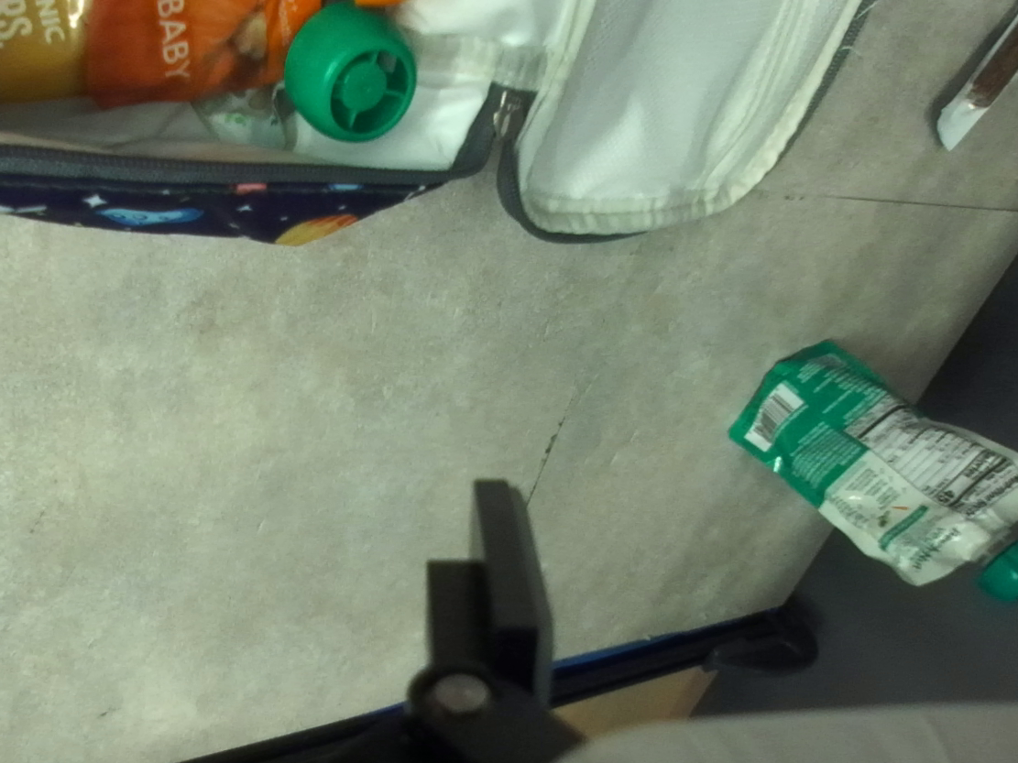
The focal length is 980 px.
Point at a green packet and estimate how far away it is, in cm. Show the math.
Location: (924, 489)
Opposite edges: (860, 550), (937, 422)
Apparent size = sqrt((937 - 860)^2 + (550 - 422)^2) = 149 px
Real size: about 7.2 cm
Depth = focal length * real size / apparent size = 980 * 7.2 / 149 = 47.4 cm
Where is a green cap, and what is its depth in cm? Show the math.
Location: (350, 59)
Opposite edges: (288, 52), (413, 95)
Apparent size = sqrt((413 - 288)^2 + (95 - 52)^2) = 132 px
Real size: about 3.4 cm
Depth = focal length * real size / apparent size = 980 * 3.4 / 132 = 25.2 cm
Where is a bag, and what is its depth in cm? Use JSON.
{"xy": [637, 97], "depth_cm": 32.0}
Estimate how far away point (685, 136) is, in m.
0.348
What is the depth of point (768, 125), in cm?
38.0
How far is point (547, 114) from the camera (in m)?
0.285
